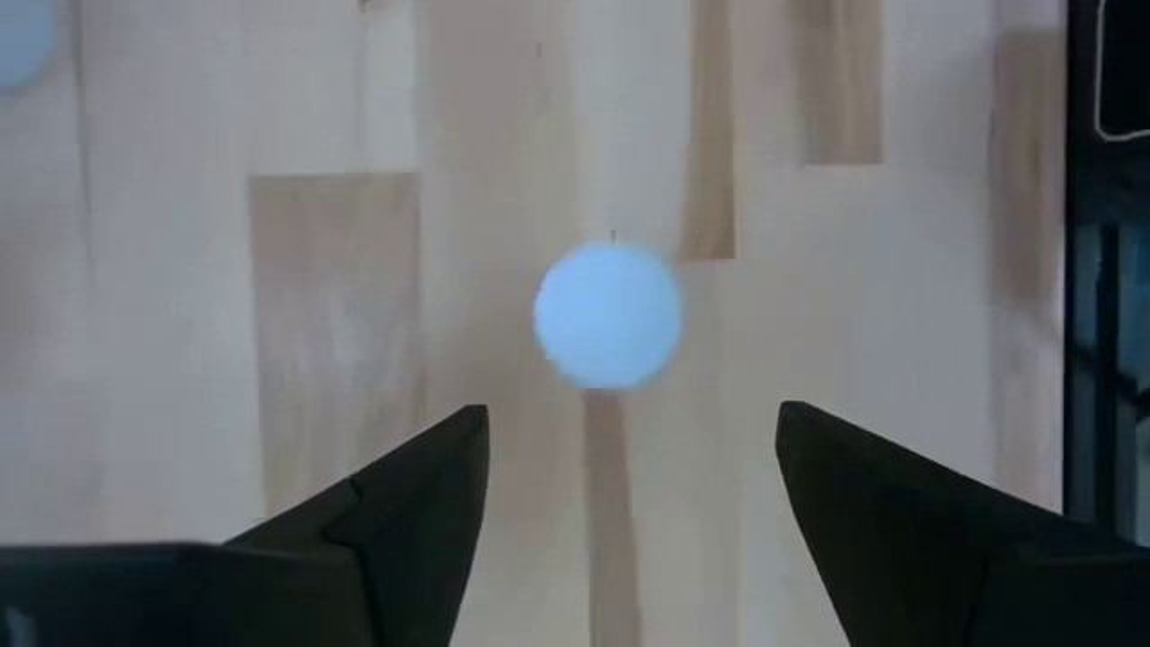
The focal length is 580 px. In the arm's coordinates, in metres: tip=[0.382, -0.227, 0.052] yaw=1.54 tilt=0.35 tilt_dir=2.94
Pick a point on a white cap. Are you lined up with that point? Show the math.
White cap: at (610, 313)
Going straight down, the gripper lands at: (605, 398)
Offset right in the image ≈ -0.005 m
Offset up in the image ≈ 0.022 m
Image right, in the arm's axes = (cos(yaw), sin(yaw)) = (cos(1.54), sin(1.54)) = (0.031, 1.000)
Image up, in the arm's axes = (-sin(yaw), cos(yaw)) = (-1.000, 0.031)
Move = offset right · image right + offset up · image up = -0.005 · (0.031, 1.000) + 0.022 · (-1.000, 0.031) = (-0.022, -0.004) m
Goal = tip + move = (0.382, -0.227) + (-0.022, -0.004) = (0.360, -0.231) m
Length of the move = √((-0.022)² + (-0.004)²) = 0.022 m
Lined up (within 0.02 m)? 0.022 ≥ 0.02, so no
